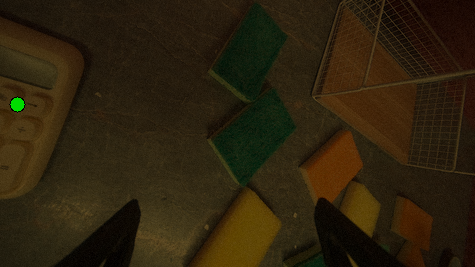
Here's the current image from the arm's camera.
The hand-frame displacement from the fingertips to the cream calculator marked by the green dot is 17 cm to the left, 3 cm up and 7 cm forward.
